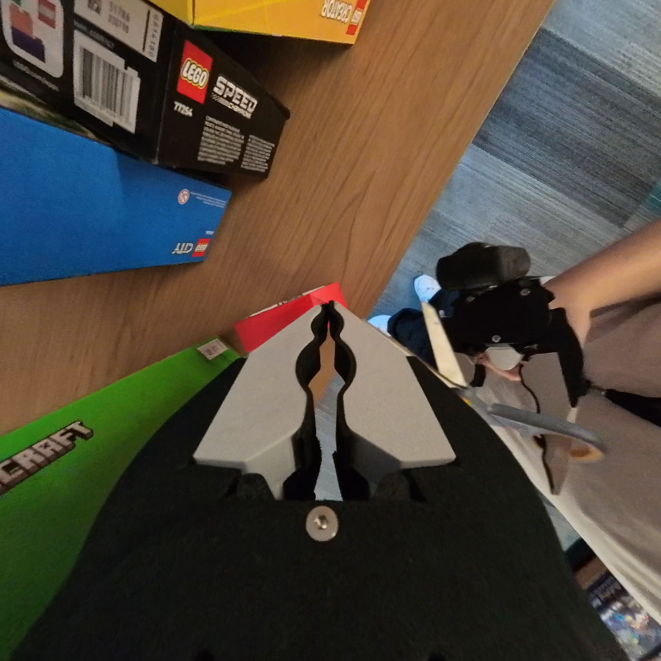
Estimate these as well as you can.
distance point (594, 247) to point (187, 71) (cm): 176.6
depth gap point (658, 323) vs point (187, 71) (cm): 11.9
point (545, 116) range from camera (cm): 118.6
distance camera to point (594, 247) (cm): 129.3
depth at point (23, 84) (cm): 13.4
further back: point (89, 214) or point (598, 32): point (598, 32)
